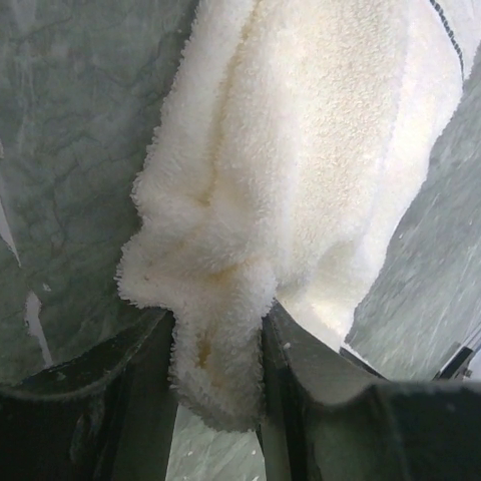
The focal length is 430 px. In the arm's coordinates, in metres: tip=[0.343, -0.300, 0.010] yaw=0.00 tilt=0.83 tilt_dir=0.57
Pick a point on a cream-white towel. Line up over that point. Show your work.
Cream-white towel: at (314, 99)
Where the gripper would land: (199, 282)
Error right in the image ≈ 0.024 m
Error up in the image ≈ 0.064 m
Image right, in the arm's axes = (cos(yaw), sin(yaw)) = (cos(0.00), sin(0.00)) = (1.000, 0.000)
Image up, in the arm's axes = (-sin(yaw), cos(yaw)) = (0.000, 1.000)
Move = error right * image right + error up * image up = 0.024 * (1.000, 0.000) + 0.064 * (0.000, 1.000) = (0.024, 0.064) m
Target = tip + move = (0.343, -0.300) + (0.024, 0.064) = (0.367, -0.236) m
Length of the move = sqrt(0.024^2 + 0.064^2) = 0.068 m
Lined up to begin with (within 0.02 m)? 0.068 >= 0.02, so no
